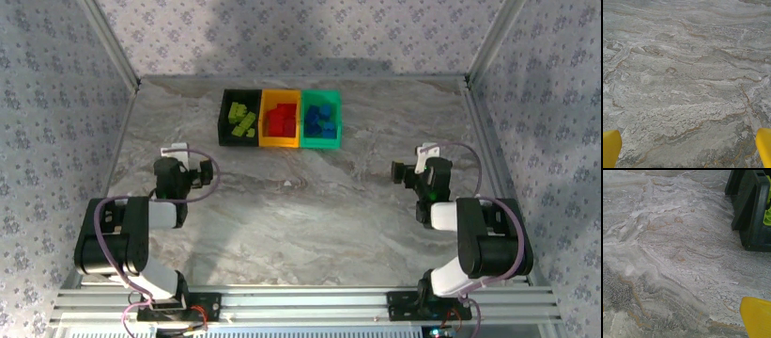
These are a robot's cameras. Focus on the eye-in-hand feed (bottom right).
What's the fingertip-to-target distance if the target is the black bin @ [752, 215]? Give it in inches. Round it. 5 inches
